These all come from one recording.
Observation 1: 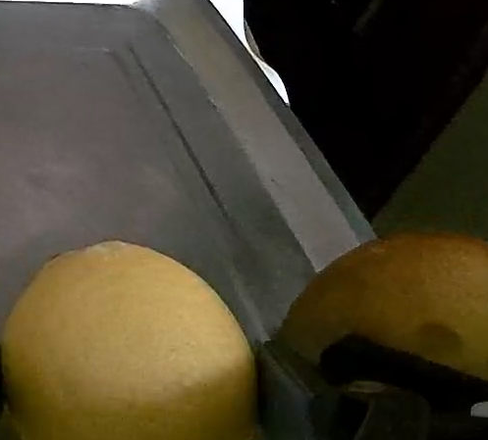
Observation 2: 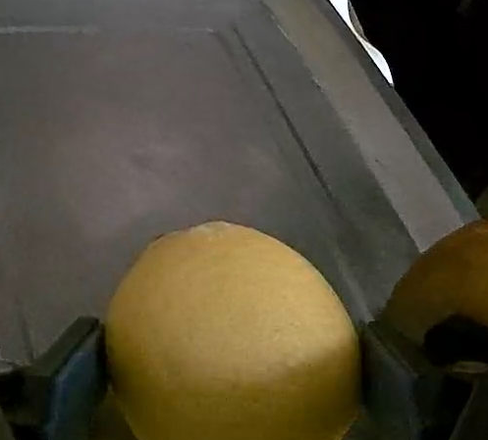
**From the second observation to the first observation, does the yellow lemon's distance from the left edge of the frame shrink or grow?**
Shrink

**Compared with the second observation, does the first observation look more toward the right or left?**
Right

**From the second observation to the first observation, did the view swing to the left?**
No

